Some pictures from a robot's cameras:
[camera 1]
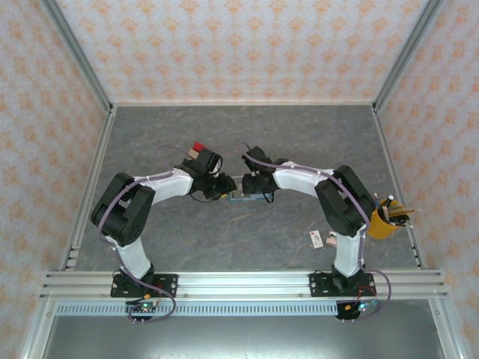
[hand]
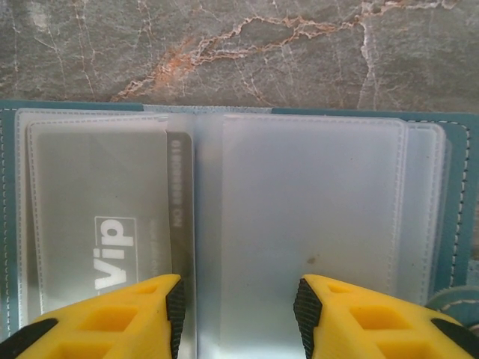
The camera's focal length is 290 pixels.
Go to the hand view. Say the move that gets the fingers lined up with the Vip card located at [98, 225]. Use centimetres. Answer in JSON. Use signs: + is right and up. {"right_cm": -4.9, "up_cm": 1.5}
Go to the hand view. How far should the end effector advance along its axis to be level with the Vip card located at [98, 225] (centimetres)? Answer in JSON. {"estimate_cm": 1.2}
